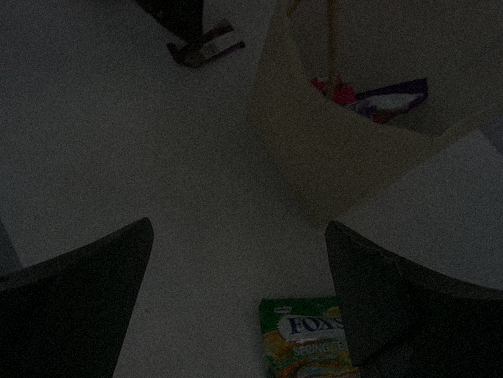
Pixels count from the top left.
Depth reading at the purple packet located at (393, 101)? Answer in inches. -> 13.4
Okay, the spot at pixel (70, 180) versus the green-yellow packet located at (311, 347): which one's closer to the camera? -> green-yellow packet located at (311, 347)
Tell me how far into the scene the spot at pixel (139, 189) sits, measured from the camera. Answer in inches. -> 17.3
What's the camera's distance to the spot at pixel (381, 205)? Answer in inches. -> 18.1
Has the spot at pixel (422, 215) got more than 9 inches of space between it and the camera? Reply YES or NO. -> YES
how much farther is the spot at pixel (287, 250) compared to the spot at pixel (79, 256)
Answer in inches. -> 13.1
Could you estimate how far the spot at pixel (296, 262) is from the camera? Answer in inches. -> 16.7
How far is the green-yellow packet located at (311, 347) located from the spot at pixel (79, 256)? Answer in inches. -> 12.9
